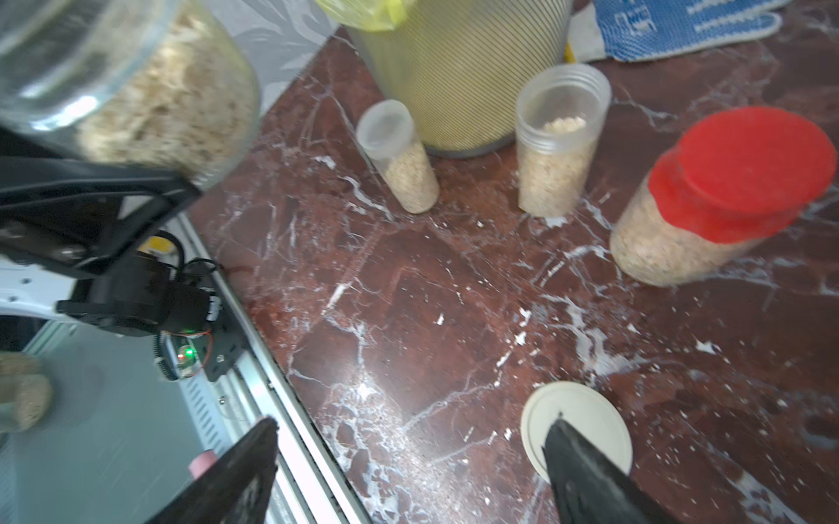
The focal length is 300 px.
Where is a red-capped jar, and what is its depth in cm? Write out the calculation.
Pixel: (726, 188)
Edge pixels: (682, 136), (751, 247)
Apparent span = √((751 - 682)² + (247 - 136)²) = 131 px
Actual span ≈ 7.4 cm
Depth = focal length × actual span / apparent span = 300 × 7.4 / 131 = 16.9 cm
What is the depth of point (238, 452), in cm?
7.7
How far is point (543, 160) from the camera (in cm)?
24.1
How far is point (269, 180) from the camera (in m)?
0.50
